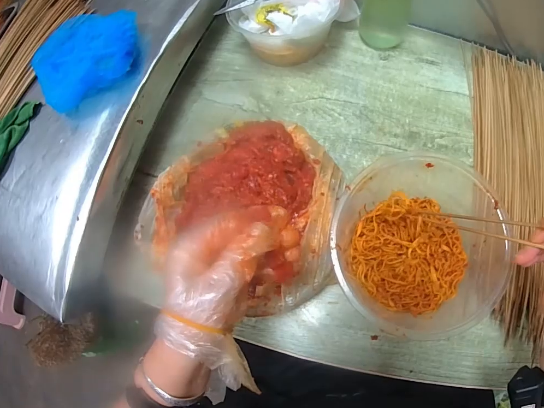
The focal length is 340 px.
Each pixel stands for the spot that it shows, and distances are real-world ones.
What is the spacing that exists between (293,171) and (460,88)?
0.309m

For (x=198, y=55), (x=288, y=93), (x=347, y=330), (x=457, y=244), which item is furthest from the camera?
(x=198, y=55)

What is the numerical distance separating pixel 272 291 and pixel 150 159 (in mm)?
281

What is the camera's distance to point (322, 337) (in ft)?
1.216

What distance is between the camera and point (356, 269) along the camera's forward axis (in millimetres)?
339

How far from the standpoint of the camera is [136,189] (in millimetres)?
465

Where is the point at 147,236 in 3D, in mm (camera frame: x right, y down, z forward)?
(-158, 40, 398)

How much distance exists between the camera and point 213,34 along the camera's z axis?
1.738 feet

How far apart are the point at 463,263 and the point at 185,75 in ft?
1.605

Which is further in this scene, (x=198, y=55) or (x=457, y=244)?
(x=198, y=55)

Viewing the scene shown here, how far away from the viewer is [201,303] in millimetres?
217

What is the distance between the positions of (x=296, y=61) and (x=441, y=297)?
0.382 m

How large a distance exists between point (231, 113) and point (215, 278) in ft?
1.013

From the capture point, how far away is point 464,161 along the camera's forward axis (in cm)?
39.6

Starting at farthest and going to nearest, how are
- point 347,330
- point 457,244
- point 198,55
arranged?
1. point 198,55
2. point 347,330
3. point 457,244

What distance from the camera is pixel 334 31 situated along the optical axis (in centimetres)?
48.7

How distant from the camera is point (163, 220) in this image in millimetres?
366

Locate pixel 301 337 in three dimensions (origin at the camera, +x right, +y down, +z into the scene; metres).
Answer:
(0.029, 0.159, 0.376)

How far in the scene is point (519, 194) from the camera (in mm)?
356

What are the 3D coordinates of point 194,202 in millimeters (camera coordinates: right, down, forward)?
(-89, -1, 379)

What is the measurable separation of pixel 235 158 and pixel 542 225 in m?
0.315

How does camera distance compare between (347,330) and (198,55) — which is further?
(198,55)
